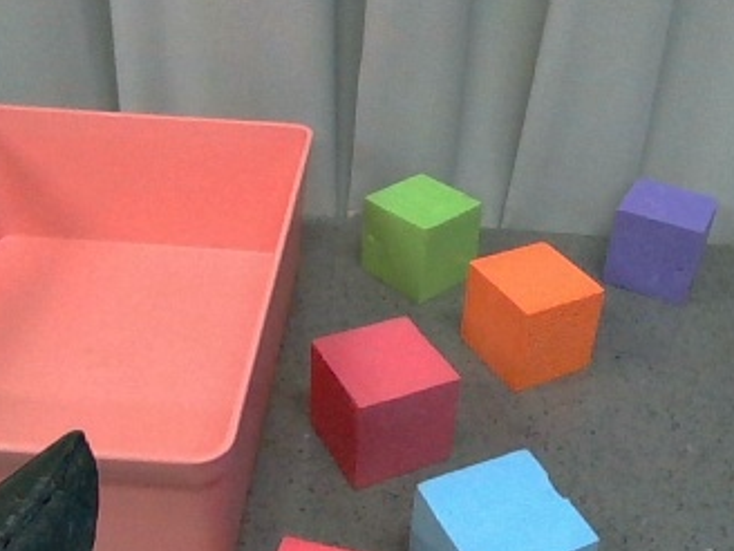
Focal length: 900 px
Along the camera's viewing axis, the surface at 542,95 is 654 mm out.
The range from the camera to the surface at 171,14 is 650 mm.
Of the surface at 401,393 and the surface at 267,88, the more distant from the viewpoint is the surface at 267,88.
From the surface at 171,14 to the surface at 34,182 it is 155 mm.
